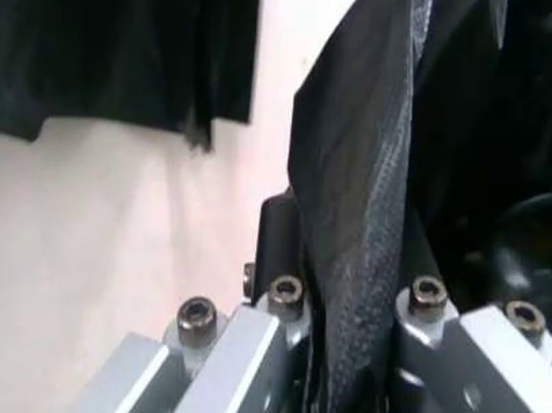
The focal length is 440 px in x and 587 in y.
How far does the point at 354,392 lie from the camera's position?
90 mm

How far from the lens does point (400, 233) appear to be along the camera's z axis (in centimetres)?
9.9

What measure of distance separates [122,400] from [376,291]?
52 millimetres

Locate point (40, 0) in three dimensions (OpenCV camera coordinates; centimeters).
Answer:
(-16.8, -11.1, 31.3)

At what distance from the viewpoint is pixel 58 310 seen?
0.414 m

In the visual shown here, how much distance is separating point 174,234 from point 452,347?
0.394 metres

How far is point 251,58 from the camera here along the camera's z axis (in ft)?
1.272

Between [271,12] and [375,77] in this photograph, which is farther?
[271,12]

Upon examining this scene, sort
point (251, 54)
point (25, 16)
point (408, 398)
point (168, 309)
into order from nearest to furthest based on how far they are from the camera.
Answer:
point (408, 398)
point (25, 16)
point (251, 54)
point (168, 309)

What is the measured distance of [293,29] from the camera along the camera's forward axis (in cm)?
45.4

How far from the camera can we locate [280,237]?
0.117 metres

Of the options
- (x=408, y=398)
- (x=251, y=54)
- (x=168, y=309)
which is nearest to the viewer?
(x=408, y=398)

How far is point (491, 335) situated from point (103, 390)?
6.5cm

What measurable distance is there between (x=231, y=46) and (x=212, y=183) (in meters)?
0.120

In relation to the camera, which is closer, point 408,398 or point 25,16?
point 408,398

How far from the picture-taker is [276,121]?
47.1 cm

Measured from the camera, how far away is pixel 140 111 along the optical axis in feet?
1.292

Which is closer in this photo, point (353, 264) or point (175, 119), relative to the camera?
point (353, 264)

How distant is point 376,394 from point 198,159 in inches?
14.51

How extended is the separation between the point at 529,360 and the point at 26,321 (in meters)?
0.431

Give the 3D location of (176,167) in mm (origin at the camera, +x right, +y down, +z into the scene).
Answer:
(-96, -29, 432)

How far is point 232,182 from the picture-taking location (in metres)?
0.467

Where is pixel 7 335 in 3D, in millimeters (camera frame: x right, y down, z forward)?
(-238, 86, 398)
